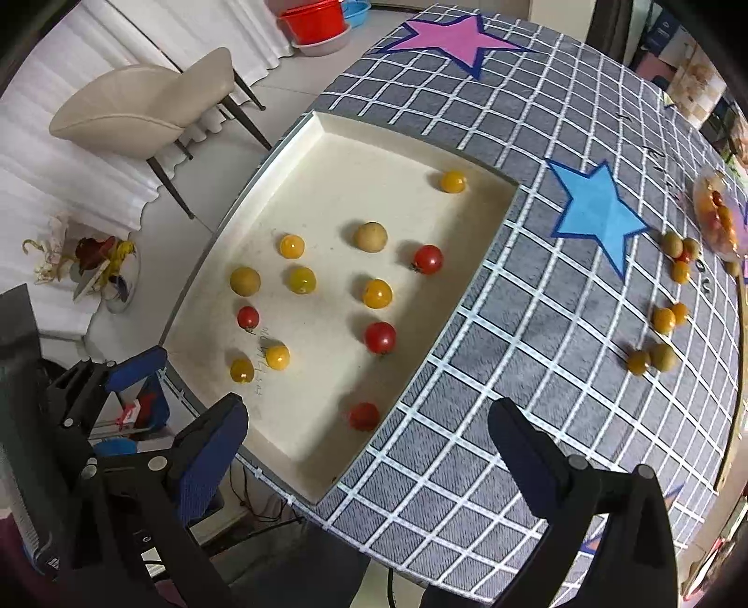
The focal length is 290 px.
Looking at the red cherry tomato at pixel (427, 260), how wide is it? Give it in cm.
I'd put it at 2 centimetres.
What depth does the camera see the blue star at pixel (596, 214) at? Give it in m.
Maybe 0.19 metres.
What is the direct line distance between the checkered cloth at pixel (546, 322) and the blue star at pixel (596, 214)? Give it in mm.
That's roughly 122 millimetres.
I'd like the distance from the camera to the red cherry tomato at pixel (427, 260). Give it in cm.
I'd estimate 20 centimetres.
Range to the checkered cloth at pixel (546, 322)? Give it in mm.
Somewhere near 192 millimetres.
